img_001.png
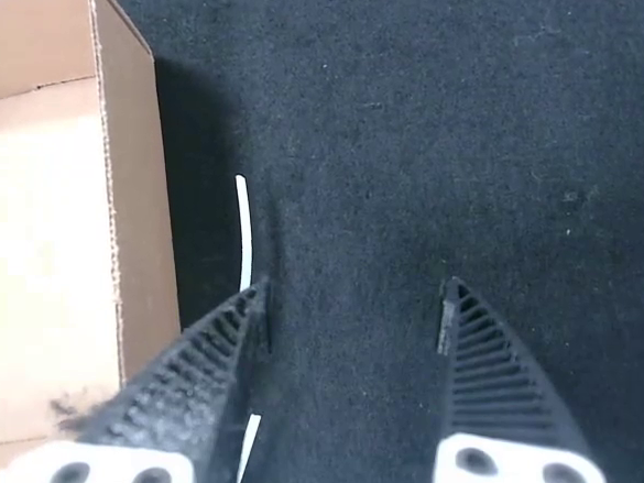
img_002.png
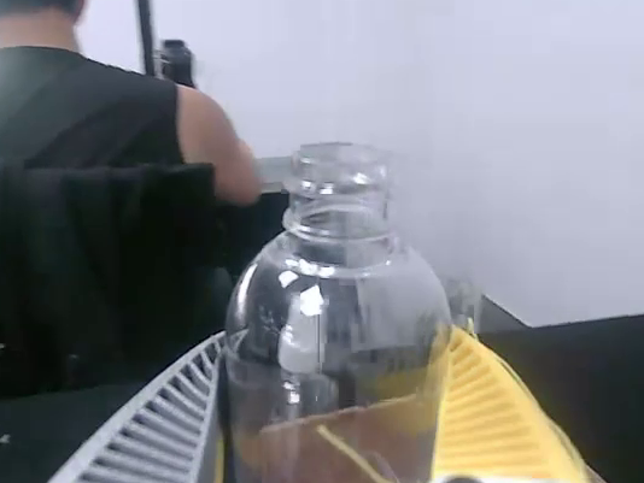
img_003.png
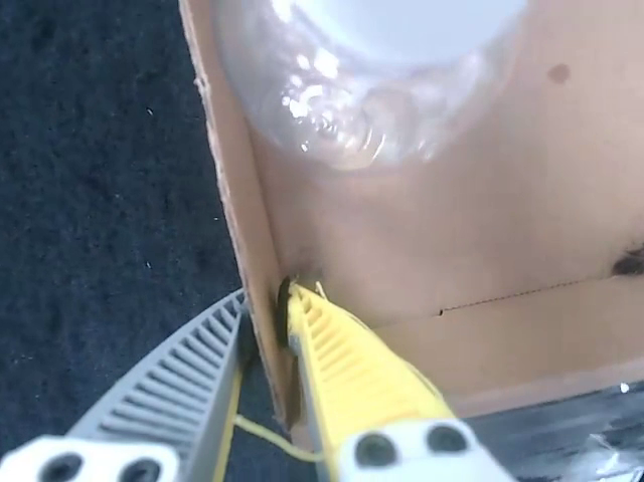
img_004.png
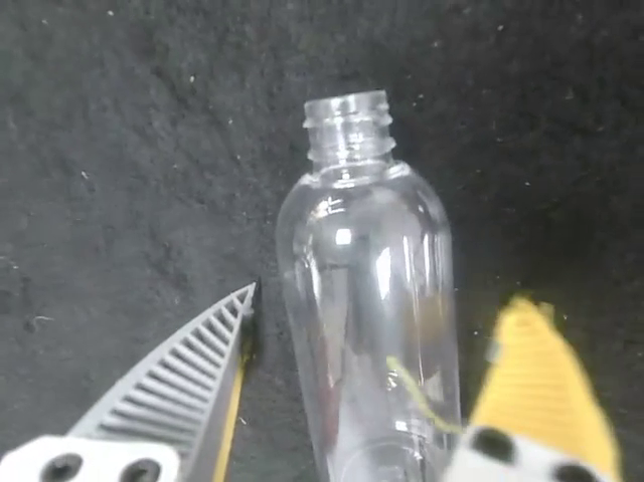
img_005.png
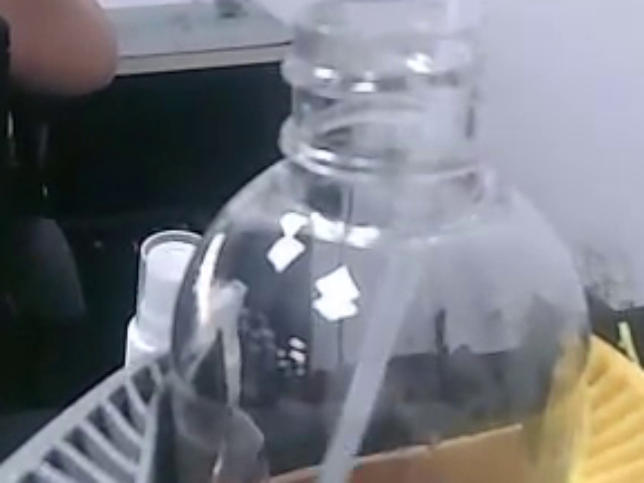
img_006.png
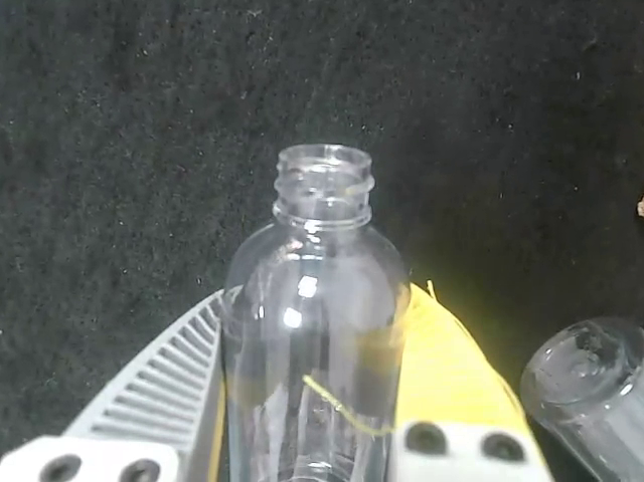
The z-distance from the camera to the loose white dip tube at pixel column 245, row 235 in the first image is 7.3 inches.
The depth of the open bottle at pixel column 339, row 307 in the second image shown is 3.9 inches.
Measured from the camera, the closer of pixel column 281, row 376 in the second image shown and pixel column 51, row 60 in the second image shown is pixel column 281, row 376 in the second image shown.
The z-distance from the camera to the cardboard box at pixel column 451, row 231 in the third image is 5.9 inches.
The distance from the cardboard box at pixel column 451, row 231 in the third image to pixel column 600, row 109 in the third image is 2.4 inches.
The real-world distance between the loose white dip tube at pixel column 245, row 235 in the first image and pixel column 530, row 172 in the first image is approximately 4.1 inches.
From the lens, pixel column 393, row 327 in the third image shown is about 5.8 inches away.
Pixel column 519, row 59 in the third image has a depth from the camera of 5.6 inches.
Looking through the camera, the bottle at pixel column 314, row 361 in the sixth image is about 3.8 inches away.
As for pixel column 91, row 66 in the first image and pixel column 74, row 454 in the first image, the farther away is pixel column 91, row 66 in the first image.
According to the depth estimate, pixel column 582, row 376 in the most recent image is 5.7 inches from the camera.
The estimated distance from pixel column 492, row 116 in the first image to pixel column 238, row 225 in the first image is 4.0 inches.
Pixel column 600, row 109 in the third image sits 5.8 inches from the camera.
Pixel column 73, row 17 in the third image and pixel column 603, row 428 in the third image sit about 8.8 inches from each other.
